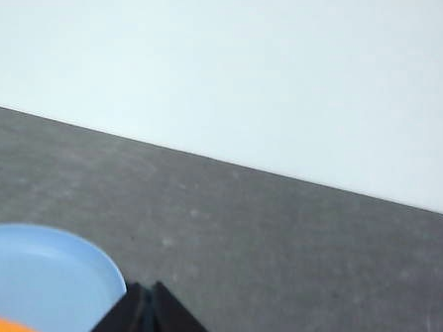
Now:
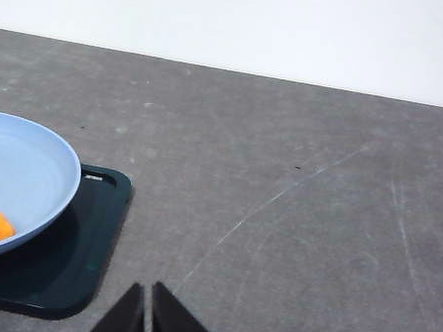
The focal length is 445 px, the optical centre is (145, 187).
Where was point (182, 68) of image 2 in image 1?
[230, 170]
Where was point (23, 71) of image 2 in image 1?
[84, 173]
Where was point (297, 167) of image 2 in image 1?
[334, 295]
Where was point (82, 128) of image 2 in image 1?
[132, 239]
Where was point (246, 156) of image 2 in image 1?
[283, 278]
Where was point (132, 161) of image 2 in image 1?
[174, 279]
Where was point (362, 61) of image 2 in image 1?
[409, 175]
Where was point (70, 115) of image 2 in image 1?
[123, 224]
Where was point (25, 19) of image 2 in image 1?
[90, 117]
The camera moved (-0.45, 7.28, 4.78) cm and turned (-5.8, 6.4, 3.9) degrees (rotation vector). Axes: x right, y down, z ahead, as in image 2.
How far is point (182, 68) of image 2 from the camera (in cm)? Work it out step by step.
In image 1: (230, 170)
Lens distortion: small
With the camera's turn undone = (230, 170) rotated by (5.8, -6.4, -3.9) degrees = (177, 121)
Disparity in y = 121 - 68 = 53 px
Pixels from centre = 121 - 187 = -66 px
Depth = (focal length * move down - pixels from centre * move ahead) / disparity = (445 * 7.28 - (-66) * 4.78) / 53 = (3239.6 - (-315.48)) / 53 = 3555.08 / 53 = 67.1 cm
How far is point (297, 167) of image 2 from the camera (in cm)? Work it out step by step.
In image 1: (334, 295)
Lens distortion: small
With the camera's turn undone = (334, 295) rotated by (5.8, -6.4, -3.9) degrees = (280, 234)
Disparity in y = 234 - 167 = 67 px
Pixels from centre = 234 - 187 = 47 px
Depth = (focal length * move down - pixels from centre * move ahead) / disparity = (445 * 7.28 - 47 * 4.78) / 67 = (3239.6 - 224.66) / 67 = 3014.94 / 67 = 45.0 cm
